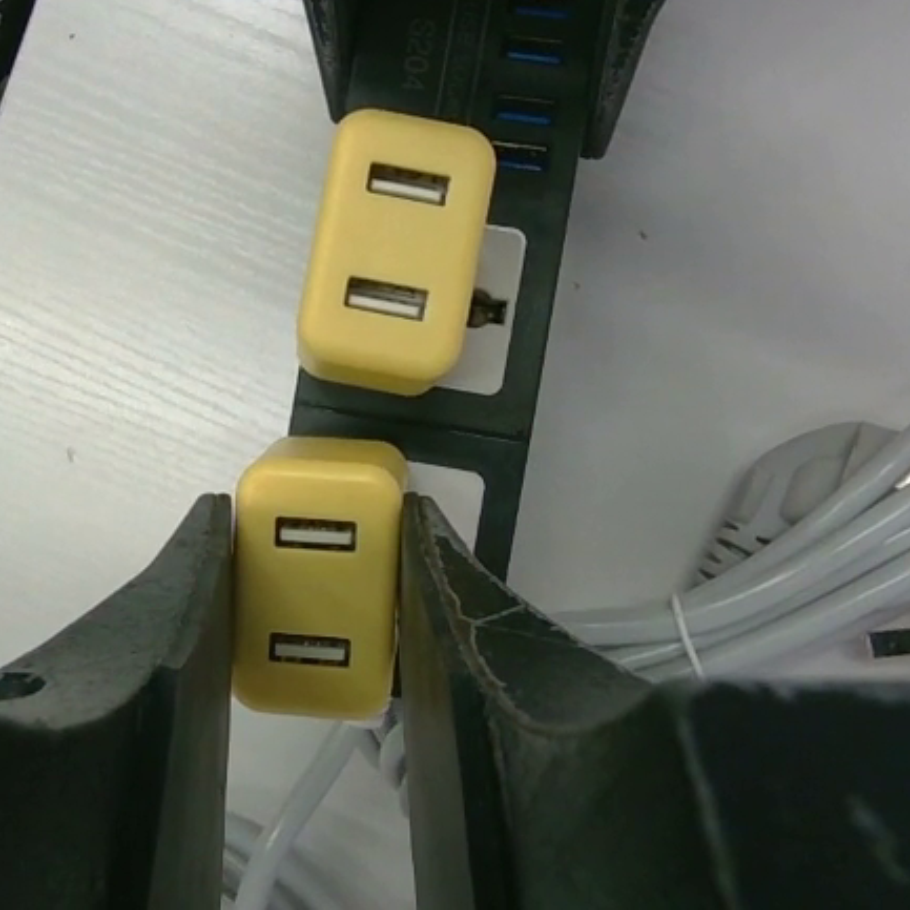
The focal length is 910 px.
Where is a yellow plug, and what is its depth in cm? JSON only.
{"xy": [408, 173], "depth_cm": 13.9}
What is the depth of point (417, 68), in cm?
18.4
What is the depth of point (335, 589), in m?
0.134
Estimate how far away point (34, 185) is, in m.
0.248
